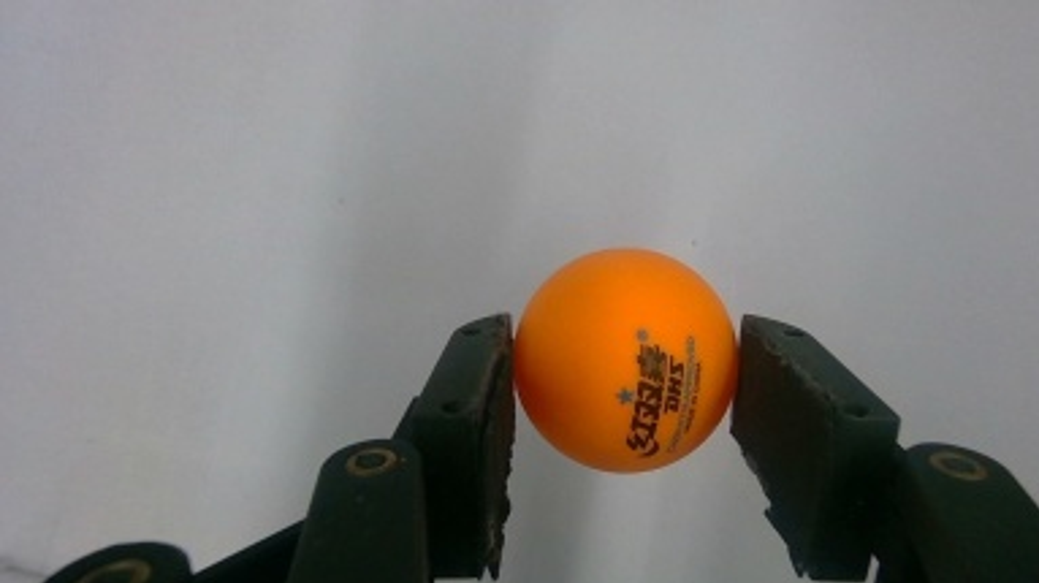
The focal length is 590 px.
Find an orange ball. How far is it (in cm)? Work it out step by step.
Position in the image: (625, 359)
Edges: (626, 250), (626, 473)
Span in the image = 473 - 250 = 223 px
Real span ~ 3.2 cm
Depth = focal length * real span / span in the image = 590 * 3.2 / 223 = 8.5 cm
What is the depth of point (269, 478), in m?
0.209
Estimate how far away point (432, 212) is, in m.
0.211
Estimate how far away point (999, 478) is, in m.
0.065
